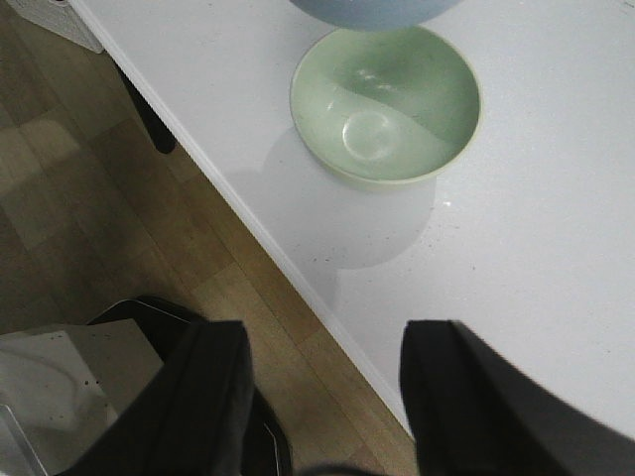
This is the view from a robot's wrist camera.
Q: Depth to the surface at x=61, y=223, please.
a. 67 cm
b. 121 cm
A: b
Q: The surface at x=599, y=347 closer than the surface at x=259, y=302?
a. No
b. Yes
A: b
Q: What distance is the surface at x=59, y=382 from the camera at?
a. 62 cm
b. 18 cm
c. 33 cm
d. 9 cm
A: a
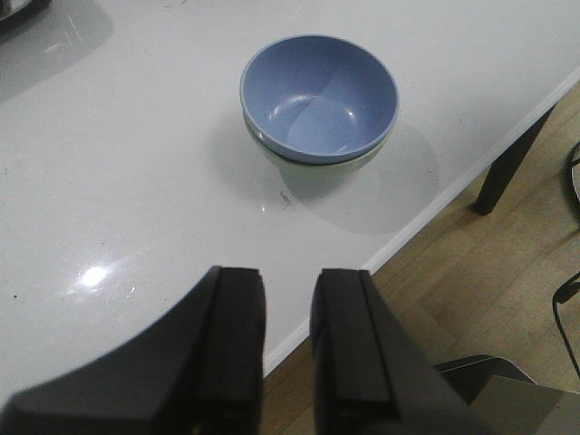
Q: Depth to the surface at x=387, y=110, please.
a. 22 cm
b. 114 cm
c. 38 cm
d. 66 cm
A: c
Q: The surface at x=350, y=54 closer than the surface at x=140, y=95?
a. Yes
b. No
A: a
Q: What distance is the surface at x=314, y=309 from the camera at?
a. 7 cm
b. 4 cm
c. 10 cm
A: c
